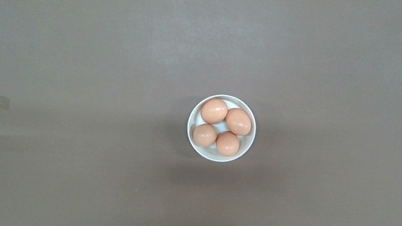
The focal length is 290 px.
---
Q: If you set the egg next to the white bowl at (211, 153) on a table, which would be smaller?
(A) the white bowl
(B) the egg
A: B
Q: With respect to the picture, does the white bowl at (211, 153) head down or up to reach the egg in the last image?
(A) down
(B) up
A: B
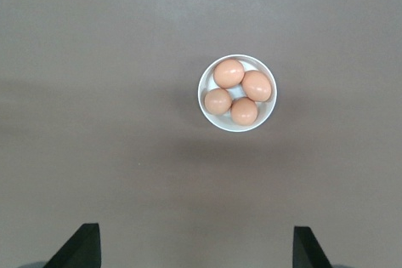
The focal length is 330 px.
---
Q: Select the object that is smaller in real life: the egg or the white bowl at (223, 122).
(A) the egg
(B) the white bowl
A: A
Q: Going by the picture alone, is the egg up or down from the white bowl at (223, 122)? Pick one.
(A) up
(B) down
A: A
